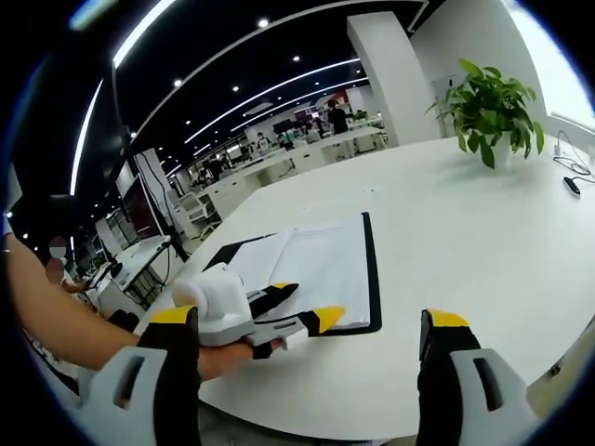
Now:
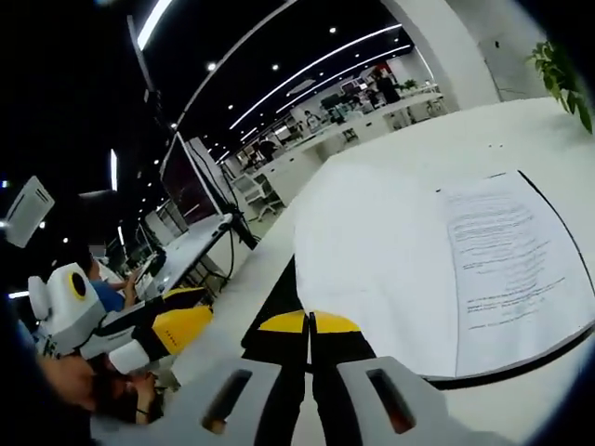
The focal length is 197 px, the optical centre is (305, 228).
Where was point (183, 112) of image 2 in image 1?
[144, 123]
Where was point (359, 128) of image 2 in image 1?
[297, 159]
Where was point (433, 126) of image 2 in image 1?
[340, 169]
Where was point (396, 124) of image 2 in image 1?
[340, 153]
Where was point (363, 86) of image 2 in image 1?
[315, 115]
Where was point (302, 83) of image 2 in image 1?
[259, 105]
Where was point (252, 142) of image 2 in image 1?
[204, 158]
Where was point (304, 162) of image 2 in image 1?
[244, 187]
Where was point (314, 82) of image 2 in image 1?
[271, 105]
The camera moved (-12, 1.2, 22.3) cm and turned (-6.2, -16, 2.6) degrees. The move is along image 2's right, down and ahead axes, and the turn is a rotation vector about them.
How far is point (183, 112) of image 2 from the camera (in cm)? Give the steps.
Same point in image 1: (144, 123)
Lens distortion: too large to triangulate
Estimated depth ≈ 269.1 cm
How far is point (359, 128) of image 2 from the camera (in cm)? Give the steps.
Same point in image 1: (297, 159)
Lens distortion: too large to triangulate
Estimated depth ≈ 202.1 cm
